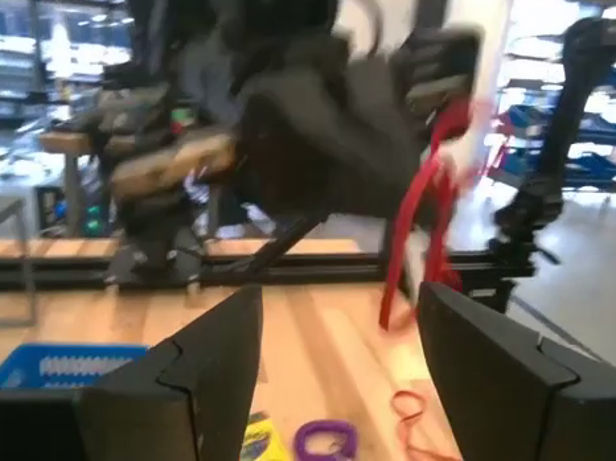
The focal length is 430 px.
[INFO] alignment offset from the gripper's centerline to the yellow-and-green crayon box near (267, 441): Left 4.3 cm and down 23.3 cm.
[INFO] forward gap from the gripper tips along the approach axis to the yellow-and-green crayon box: 17.6 cm.
